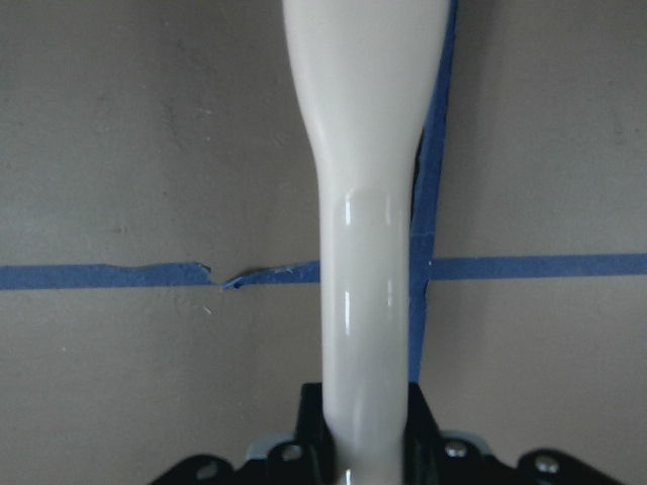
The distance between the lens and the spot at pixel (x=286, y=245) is 18.2 centimeters.
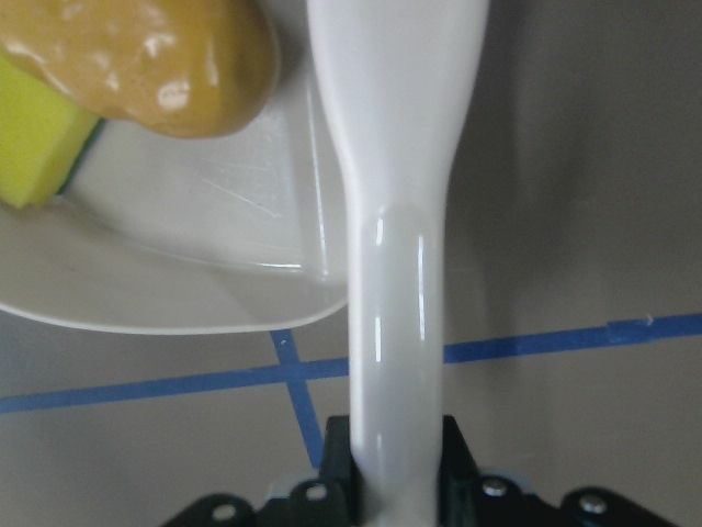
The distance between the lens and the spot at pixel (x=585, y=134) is 17.9 centimeters.
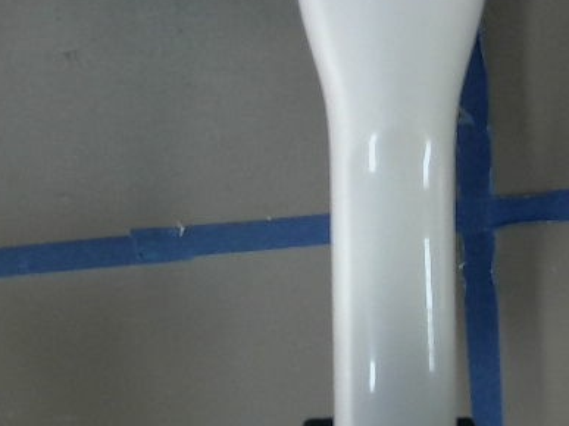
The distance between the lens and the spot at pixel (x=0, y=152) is 20.4 centimeters.
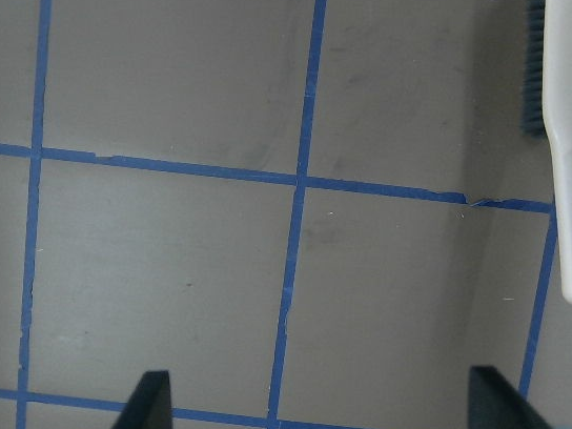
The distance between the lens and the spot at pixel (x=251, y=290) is 46.5 centimeters.
